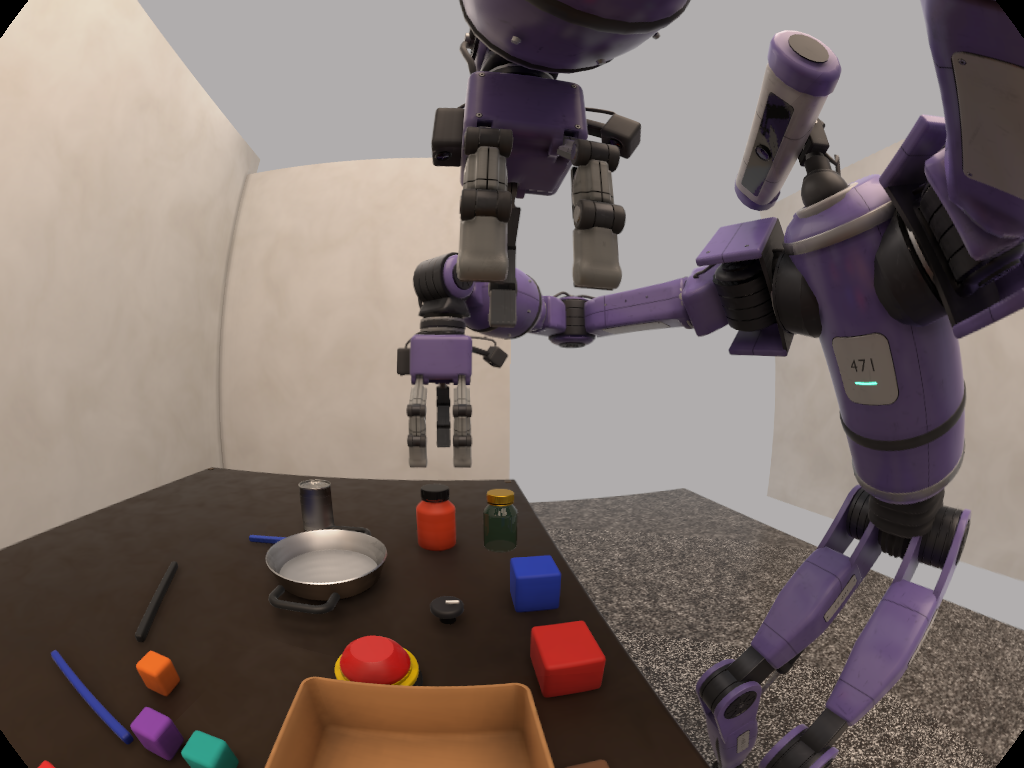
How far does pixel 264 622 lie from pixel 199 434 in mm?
2032

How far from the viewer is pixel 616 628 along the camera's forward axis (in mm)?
1242

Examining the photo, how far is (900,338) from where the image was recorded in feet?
0.83

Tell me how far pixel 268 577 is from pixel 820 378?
127.30 inches

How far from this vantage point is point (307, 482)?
1.855 feet

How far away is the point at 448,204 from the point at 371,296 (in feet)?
2.35

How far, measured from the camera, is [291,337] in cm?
190.0

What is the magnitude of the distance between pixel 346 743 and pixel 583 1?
446 mm

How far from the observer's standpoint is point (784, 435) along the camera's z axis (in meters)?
2.54

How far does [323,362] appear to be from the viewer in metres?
1.93

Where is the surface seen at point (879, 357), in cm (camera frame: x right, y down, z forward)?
(42.9, -3.1, 28.3)

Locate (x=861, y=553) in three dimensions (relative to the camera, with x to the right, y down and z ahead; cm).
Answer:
(59.2, 28.7, 38.3)

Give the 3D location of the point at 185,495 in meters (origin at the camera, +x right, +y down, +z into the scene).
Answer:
(-0.716, 0.244, 0.568)

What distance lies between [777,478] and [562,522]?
193.9 centimetres

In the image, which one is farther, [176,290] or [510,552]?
[176,290]

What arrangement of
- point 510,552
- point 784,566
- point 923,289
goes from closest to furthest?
1. point 923,289
2. point 510,552
3. point 784,566

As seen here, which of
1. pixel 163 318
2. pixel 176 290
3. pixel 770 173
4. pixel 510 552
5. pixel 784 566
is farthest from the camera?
pixel 784 566

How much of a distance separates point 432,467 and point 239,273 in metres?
1.73

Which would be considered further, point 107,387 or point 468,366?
point 107,387

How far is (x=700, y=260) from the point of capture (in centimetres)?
47.7

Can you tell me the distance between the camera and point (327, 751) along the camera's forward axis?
0.461ft

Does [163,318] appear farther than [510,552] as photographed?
Yes

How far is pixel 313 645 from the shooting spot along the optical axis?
26.0 cm
